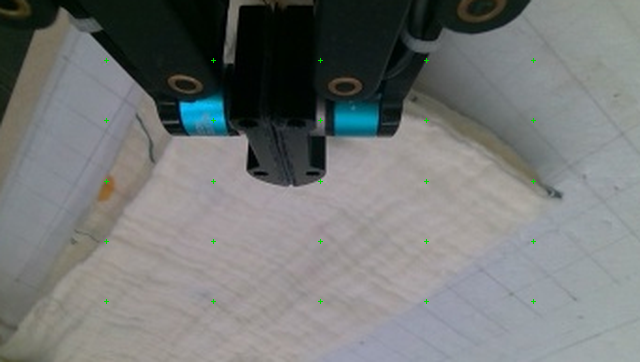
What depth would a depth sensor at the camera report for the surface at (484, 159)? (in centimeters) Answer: 15.1 centimeters
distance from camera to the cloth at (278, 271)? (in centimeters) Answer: 21.0 centimeters
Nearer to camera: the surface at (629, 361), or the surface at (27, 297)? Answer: the surface at (629, 361)
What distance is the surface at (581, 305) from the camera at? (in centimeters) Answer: 19.6 centimeters
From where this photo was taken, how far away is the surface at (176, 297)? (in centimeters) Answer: 23.6 centimeters
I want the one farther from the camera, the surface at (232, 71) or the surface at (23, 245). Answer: the surface at (23, 245)
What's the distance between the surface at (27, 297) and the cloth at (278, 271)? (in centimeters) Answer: 16.9 centimeters
